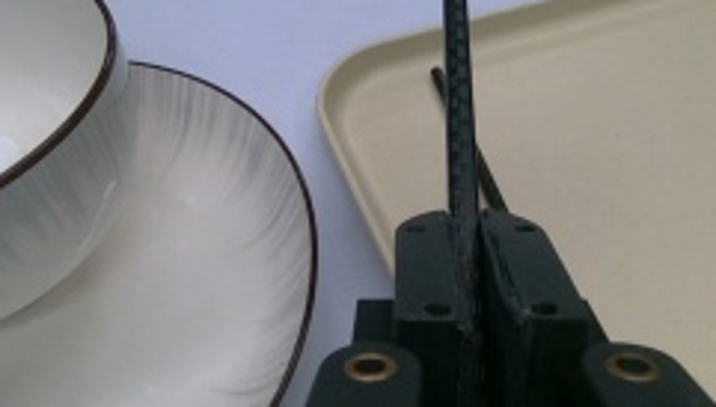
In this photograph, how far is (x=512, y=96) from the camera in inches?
9.60

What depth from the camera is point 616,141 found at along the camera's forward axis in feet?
0.743

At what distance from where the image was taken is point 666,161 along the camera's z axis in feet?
0.716

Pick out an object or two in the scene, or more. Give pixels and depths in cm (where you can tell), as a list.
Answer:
- plate (138, 363): 17.9 cm
- chopstick (459, 66)

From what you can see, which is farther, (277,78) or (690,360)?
(277,78)

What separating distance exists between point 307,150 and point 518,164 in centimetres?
7.5

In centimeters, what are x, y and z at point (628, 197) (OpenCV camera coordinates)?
(9.0, -0.2, 21.0)

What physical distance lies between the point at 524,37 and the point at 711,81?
0.075 m

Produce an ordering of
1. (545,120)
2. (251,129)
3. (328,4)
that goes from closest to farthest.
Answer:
1. (251,129)
2. (545,120)
3. (328,4)

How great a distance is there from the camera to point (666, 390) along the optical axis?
64 millimetres

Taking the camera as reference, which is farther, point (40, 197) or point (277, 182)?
point (277, 182)

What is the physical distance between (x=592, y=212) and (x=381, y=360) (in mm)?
155

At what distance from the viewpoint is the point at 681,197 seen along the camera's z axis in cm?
20.8

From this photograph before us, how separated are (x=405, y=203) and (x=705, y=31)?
0.515ft

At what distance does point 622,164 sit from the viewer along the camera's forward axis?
0.219m

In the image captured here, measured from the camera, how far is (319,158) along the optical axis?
0.232m

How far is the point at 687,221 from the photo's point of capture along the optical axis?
20.1 centimetres

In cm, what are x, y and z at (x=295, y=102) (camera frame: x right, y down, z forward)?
(-2.3, -3.9, 25.2)
